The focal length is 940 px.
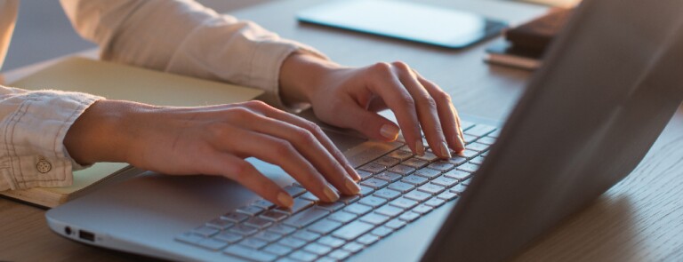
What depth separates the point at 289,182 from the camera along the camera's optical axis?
2.66ft

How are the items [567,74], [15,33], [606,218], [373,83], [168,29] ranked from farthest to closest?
1. [15,33]
2. [168,29]
3. [373,83]
4. [606,218]
5. [567,74]

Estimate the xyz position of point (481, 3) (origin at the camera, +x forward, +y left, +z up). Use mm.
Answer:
(1689, -253, 230)

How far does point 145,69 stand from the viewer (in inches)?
45.5

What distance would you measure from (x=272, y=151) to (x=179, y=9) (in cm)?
53

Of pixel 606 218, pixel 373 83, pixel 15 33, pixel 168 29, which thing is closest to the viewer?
pixel 606 218

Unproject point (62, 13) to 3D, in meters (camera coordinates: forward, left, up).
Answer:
(3.91, 1.17, 0.49)

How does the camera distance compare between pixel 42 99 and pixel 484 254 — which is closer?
pixel 484 254

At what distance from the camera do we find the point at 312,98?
1.08 meters

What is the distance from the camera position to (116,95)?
1.04 meters

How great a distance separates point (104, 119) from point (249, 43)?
1.18 ft

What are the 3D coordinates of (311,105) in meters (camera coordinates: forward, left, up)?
(1.08, 0.03, 0.03)

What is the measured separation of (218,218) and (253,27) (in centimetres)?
54

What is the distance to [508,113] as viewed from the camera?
1.82 feet

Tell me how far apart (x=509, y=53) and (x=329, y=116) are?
1.44ft

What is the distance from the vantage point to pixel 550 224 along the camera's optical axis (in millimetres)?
777

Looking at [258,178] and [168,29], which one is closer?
[258,178]

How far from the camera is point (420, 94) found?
38.1 inches

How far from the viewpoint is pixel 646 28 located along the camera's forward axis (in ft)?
2.13

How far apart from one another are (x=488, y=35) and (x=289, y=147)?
747 mm

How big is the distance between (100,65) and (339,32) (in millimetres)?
442

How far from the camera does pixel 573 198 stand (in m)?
0.78

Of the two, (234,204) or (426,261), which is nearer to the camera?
(426,261)
